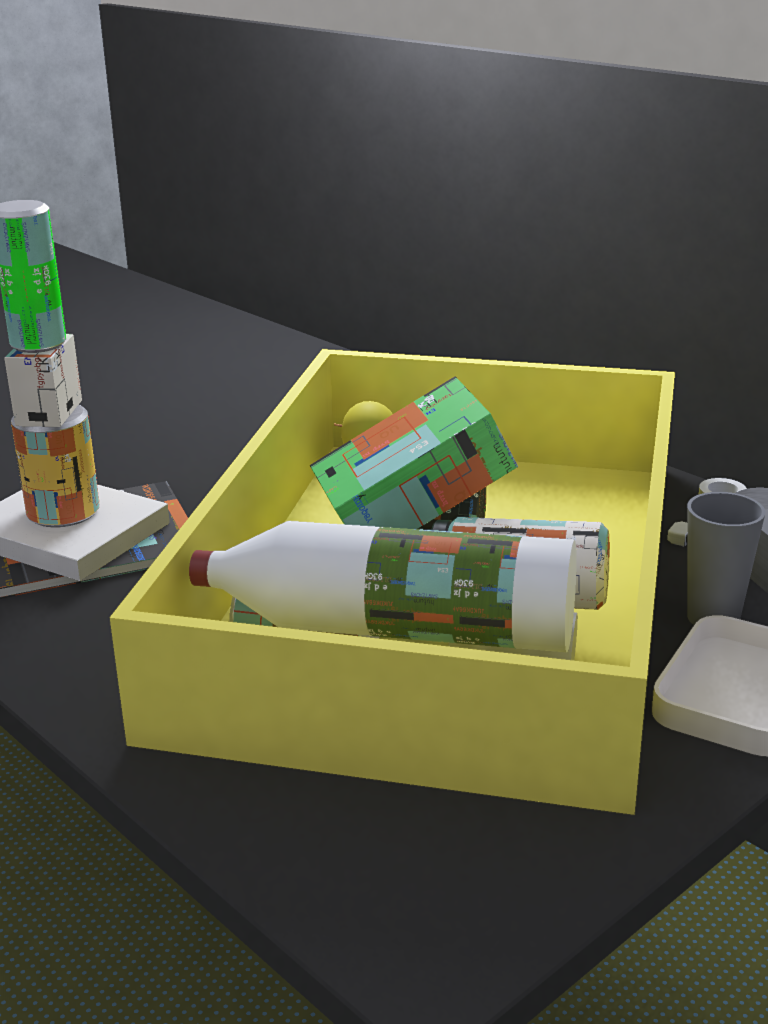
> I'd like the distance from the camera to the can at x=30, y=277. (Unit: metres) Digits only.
1.2
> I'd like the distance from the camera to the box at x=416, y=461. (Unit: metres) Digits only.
1.2
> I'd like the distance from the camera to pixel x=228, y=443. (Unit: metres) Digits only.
1.6
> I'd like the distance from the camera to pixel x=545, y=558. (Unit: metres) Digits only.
1.0
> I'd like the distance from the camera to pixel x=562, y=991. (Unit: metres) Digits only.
0.8
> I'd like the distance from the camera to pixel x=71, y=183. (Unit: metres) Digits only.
3.5
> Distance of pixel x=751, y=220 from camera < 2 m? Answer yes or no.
Yes
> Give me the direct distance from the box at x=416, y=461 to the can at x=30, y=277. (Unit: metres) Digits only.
0.4
